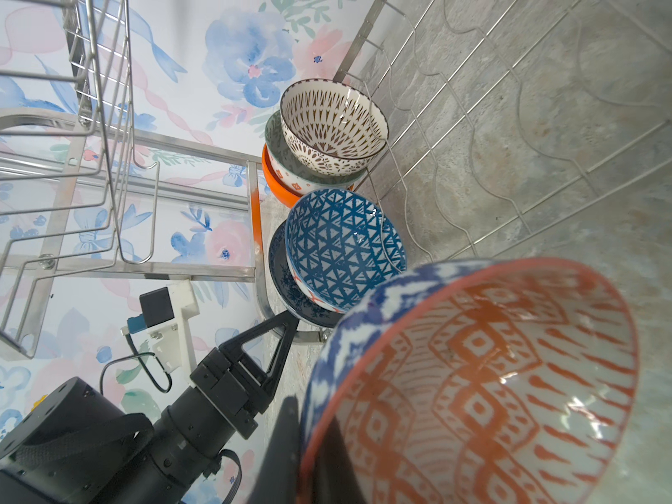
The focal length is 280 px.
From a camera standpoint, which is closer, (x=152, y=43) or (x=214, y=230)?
(x=152, y=43)

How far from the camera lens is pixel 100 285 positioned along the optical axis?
557 mm

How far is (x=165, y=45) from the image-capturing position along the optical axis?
0.37 m

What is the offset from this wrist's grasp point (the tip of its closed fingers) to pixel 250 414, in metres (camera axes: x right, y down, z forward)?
(-0.061, 0.077, 0.136)

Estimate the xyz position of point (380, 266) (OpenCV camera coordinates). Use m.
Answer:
(0.041, 0.014, 0.280)

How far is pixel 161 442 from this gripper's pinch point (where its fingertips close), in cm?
19.1

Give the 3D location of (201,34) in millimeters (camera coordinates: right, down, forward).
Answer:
(-185, -280, 370)

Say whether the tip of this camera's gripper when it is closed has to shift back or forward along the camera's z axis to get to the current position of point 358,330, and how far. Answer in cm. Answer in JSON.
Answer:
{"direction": "back", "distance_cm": 2.4}

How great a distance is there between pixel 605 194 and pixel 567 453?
15.4cm

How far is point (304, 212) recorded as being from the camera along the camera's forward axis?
27.0 cm

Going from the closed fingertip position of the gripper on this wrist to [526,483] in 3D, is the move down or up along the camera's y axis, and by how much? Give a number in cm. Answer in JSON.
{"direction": "down", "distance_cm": 3.6}

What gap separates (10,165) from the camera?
507mm

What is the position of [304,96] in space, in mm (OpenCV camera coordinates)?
(-34, -150, 290)

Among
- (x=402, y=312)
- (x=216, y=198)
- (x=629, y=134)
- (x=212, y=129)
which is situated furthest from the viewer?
(x=216, y=198)

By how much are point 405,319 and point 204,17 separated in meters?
0.46

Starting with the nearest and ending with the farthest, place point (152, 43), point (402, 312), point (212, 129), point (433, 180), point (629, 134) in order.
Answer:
1. point (402, 312)
2. point (629, 134)
3. point (433, 180)
4. point (152, 43)
5. point (212, 129)

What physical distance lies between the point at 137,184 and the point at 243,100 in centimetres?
36.5

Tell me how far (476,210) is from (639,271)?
0.11 metres

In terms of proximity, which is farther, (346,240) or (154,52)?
(154,52)

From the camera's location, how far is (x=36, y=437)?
0.509 feet

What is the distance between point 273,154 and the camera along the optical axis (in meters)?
0.28

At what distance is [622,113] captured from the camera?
0.20 metres

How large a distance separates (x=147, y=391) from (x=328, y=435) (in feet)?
2.18

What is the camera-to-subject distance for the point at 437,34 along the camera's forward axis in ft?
1.04

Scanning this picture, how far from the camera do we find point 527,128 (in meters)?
0.24

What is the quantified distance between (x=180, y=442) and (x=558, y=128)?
358mm

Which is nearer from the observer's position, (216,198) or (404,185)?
(404,185)
